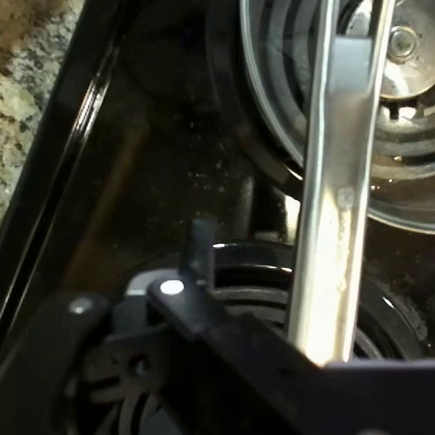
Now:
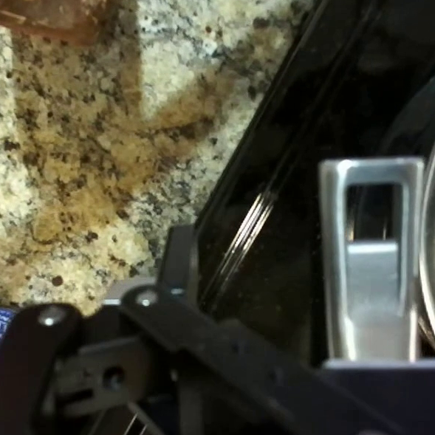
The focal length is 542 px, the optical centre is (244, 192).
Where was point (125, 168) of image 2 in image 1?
[1, 25]
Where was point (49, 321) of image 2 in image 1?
on the gripper
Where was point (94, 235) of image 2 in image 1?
out of view
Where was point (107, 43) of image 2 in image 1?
out of view
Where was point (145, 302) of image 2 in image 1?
on the gripper
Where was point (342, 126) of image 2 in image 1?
out of view
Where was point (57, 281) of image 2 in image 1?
out of view
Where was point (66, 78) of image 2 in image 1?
out of view
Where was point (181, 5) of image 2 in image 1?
out of view
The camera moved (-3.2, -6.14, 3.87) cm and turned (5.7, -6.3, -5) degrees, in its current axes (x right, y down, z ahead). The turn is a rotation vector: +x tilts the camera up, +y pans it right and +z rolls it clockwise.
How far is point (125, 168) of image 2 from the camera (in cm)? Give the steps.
Match in image 1: (1, 25)
Lens distortion: small
With the camera's turn undone = (1, 25) rotated by (-5.7, 6.3, 5) degrees = (87, 71)
Disparity in y = 71 - 168 = -97 px
Pixels from centre = 71 - 192 = -121 px
Depth = (focal length * move down - pixels from centre * move ahead) / disparity = (542 * (-6.14) - (-121) * 3.87) / (-97) = (-3327.88 - (-468.27)) / (-97) = -2859.61 / (-97) = 29.5 cm
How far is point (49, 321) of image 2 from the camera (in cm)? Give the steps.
Match in image 1: it moves with the camera, so can't triangulate
Depth by eye ≈ 10.4 cm
